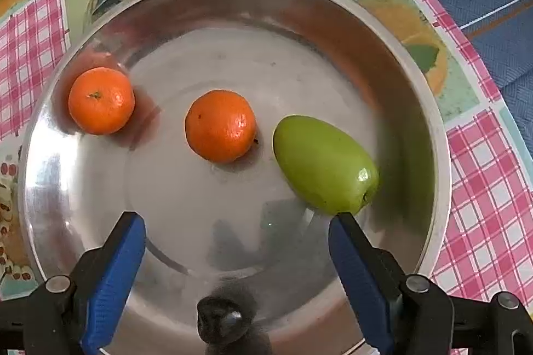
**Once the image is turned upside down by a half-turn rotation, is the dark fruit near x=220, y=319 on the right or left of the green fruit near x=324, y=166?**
Right

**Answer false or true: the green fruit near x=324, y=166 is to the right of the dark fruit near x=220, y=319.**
True

